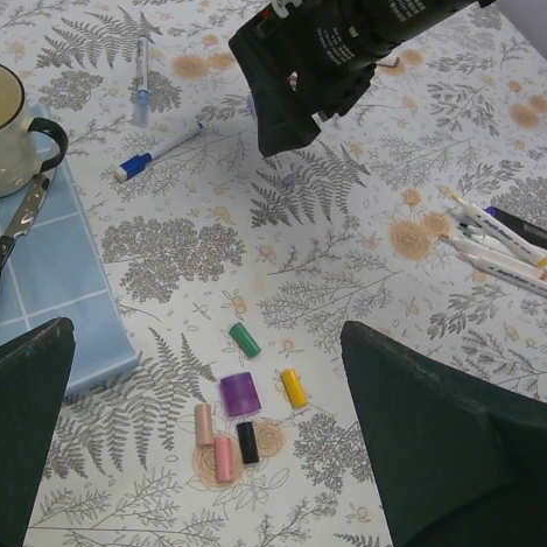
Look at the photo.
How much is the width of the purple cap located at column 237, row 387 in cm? Probably around 3 centimeters.
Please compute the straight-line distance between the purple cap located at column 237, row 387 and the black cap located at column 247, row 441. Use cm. Best guess: 4 centimeters.
